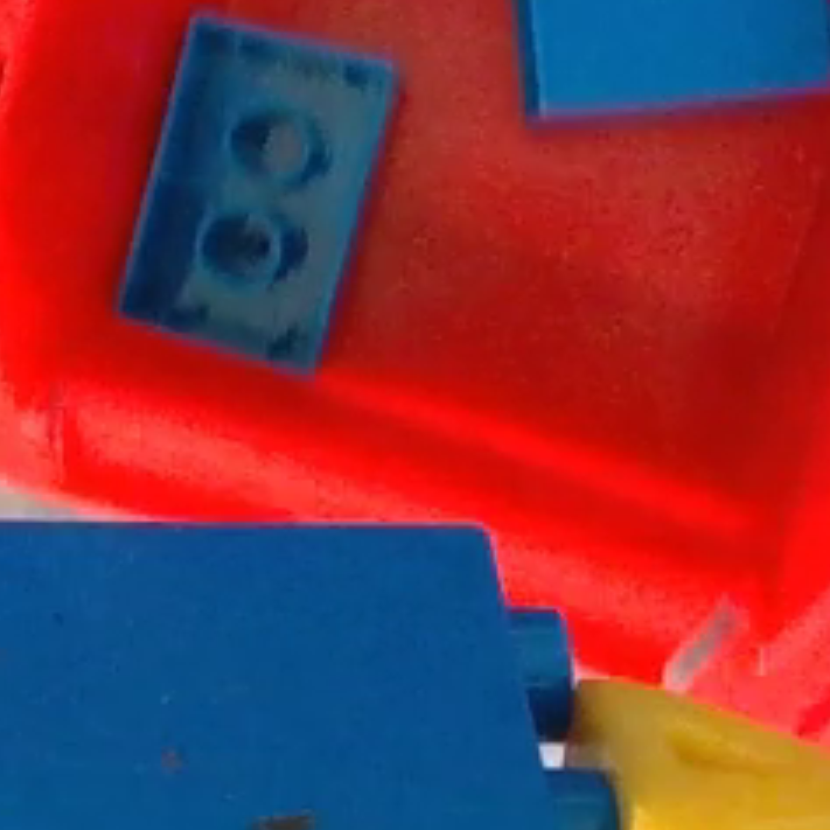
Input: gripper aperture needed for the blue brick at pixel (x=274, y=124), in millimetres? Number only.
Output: 31
